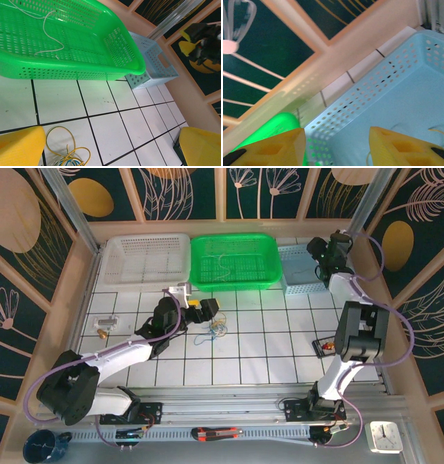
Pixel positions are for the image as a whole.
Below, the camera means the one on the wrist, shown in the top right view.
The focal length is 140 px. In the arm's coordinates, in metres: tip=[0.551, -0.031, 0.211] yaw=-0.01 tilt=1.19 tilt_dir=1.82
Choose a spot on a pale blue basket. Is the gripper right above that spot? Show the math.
Pale blue basket: pixel (402, 104)
Going straight down, the gripper lands at: (400, 164)
Gap right in the picture: about 0.034 m
Gap up in the picture: about 0.097 m
Picture right, in the arm's axes = (cos(yaw), sin(yaw)) = (cos(-0.01), sin(-0.01)) = (1.000, -0.010)
Picture up, in the arm's axes = (-sin(yaw), cos(yaw)) = (0.010, 1.000)
Move = gap right * picture right + gap up * picture up = 0.034 * (1.000, -0.010) + 0.097 * (0.010, 1.000) = (0.035, 0.097) m
Target = tip + move = (0.551, -0.031) + (0.035, 0.097) = (0.586, 0.066) m
Distance to move = sqrt(0.035^2 + 0.097^2) = 0.103 m
Lined up (within 0.02 m)? 0.103 >= 0.02, so no
